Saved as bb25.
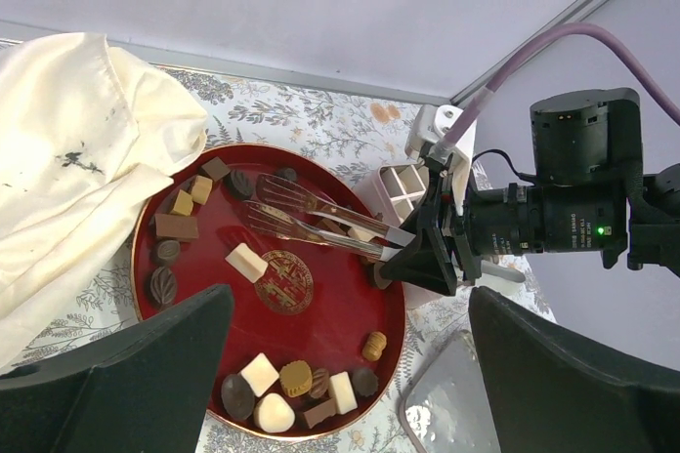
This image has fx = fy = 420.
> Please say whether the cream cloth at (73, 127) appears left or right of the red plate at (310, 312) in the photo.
left
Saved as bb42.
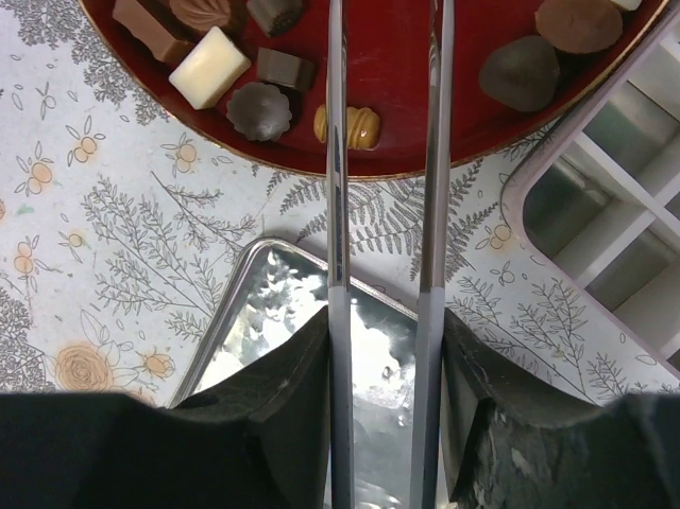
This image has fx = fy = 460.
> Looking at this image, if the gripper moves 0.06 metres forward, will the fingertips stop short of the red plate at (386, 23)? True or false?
true
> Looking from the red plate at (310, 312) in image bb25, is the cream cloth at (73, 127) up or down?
up
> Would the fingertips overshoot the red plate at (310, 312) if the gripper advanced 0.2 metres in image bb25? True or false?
true
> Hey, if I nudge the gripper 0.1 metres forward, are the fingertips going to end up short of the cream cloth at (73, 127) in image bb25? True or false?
true
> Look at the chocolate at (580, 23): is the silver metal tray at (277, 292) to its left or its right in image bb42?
left
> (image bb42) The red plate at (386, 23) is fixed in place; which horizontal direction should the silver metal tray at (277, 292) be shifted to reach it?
right
